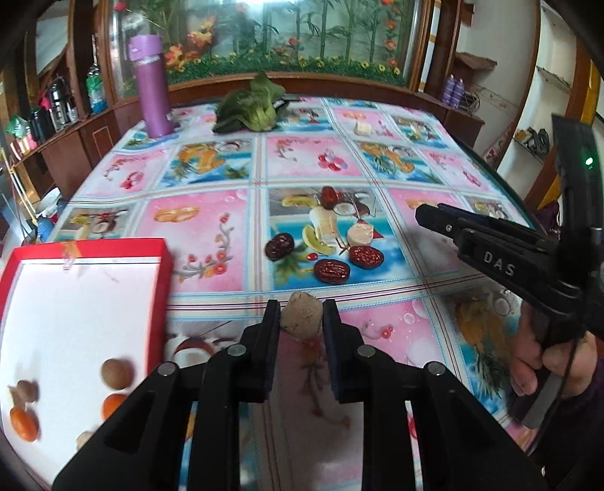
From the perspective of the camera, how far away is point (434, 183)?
0.300 metres

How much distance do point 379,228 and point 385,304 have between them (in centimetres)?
8.5

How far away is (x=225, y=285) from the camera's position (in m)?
0.174

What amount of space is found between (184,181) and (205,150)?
8.5cm

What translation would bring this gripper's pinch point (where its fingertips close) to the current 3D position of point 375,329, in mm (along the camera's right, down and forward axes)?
(56, 24, 26)

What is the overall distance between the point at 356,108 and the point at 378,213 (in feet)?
1.189

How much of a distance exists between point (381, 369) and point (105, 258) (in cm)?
23.3

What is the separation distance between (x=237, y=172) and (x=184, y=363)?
8.81 inches

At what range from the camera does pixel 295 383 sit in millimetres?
130

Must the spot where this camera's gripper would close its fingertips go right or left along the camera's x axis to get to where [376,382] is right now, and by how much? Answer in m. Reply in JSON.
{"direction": "right", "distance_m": 0.024}

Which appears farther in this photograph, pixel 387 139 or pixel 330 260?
pixel 387 139

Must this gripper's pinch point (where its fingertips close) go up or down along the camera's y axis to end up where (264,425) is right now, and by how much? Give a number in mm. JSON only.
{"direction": "down", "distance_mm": 73}

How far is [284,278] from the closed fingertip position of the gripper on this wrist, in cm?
5.3

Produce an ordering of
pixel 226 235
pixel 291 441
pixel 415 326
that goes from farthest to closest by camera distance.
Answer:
1. pixel 226 235
2. pixel 415 326
3. pixel 291 441

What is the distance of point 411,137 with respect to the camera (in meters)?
0.416

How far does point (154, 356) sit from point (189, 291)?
0.063 metres

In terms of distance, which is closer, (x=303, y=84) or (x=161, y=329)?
(x=161, y=329)

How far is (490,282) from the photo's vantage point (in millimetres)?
189

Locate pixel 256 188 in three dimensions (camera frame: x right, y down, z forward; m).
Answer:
(-0.048, -0.068, 0.251)

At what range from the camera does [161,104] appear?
1.046ft

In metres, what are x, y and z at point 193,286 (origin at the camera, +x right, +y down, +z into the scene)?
(-0.085, 0.030, 0.170)

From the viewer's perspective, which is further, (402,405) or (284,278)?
(284,278)

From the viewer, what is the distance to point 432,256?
8.14 inches

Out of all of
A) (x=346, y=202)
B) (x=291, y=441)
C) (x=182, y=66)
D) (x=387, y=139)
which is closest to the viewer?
(x=291, y=441)

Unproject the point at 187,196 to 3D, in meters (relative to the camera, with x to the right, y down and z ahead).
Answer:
(-0.127, -0.060, 0.238)

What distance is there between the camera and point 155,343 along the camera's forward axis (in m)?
0.121

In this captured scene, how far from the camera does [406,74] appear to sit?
1.019 m
